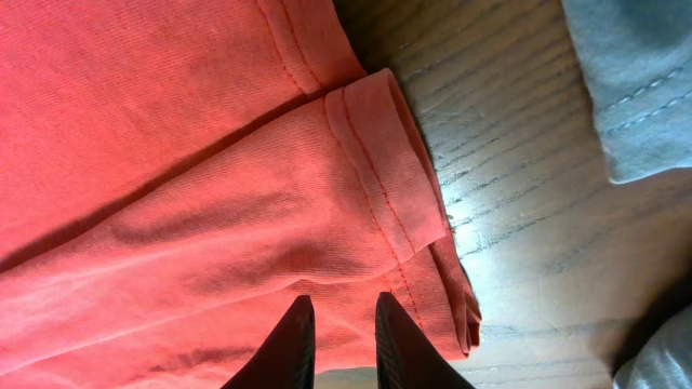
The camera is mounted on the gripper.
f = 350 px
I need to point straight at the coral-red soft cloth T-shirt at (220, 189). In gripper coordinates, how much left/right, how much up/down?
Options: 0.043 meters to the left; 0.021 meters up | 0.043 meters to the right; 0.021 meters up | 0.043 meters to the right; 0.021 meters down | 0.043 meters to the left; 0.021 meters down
0.043 meters to the left; 0.021 meters up
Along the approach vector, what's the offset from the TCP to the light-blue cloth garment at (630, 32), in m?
0.011 meters
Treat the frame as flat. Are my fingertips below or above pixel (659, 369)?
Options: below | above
above
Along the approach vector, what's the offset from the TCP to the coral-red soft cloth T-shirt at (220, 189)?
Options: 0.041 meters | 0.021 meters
0.041 meters
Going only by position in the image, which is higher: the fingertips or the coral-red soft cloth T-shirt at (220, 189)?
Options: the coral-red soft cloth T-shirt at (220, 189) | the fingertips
the coral-red soft cloth T-shirt at (220, 189)
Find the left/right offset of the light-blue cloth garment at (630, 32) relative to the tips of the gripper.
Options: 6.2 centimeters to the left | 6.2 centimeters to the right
6.2 centimeters to the right
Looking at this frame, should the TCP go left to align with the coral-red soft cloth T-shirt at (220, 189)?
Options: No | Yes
Yes
